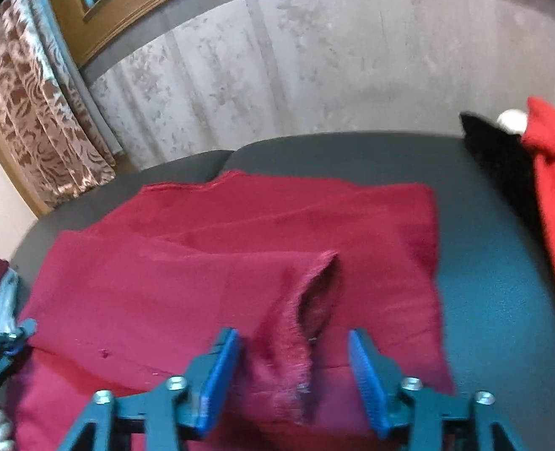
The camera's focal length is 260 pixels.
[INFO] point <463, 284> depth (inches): 5
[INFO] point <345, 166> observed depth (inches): 10
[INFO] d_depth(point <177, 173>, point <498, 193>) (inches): 7
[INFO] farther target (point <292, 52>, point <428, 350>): point <292, 52>
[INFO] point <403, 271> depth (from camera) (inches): 5
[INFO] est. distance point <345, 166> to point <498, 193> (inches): 6
